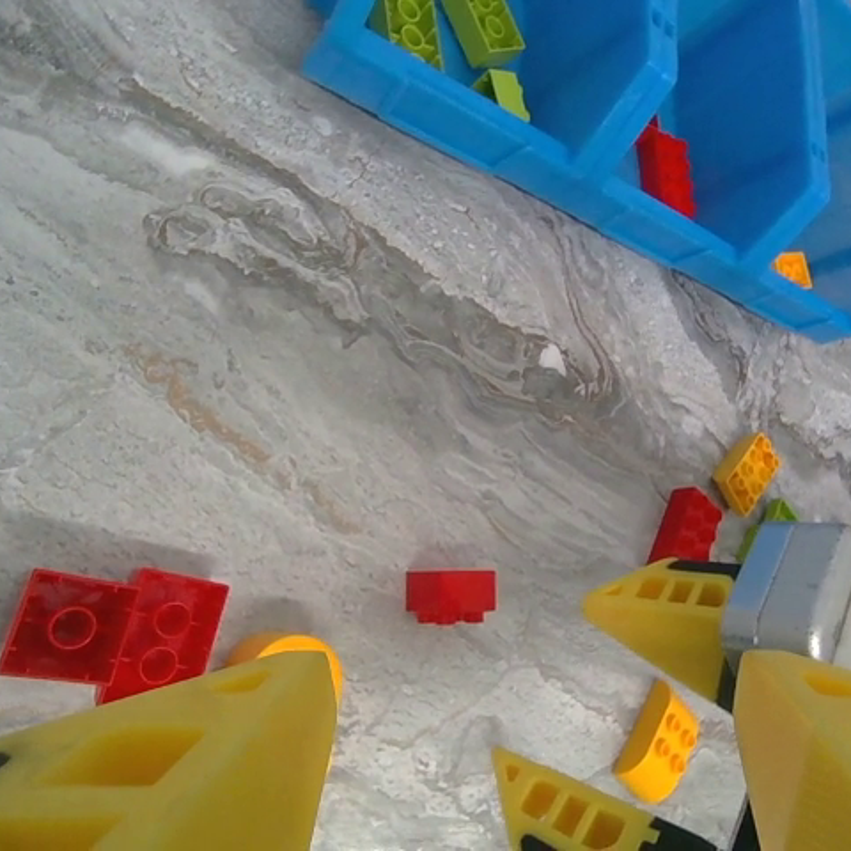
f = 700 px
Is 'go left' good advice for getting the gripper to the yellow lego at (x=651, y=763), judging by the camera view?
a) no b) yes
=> a) no
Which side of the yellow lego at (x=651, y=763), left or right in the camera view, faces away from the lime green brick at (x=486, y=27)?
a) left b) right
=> b) right
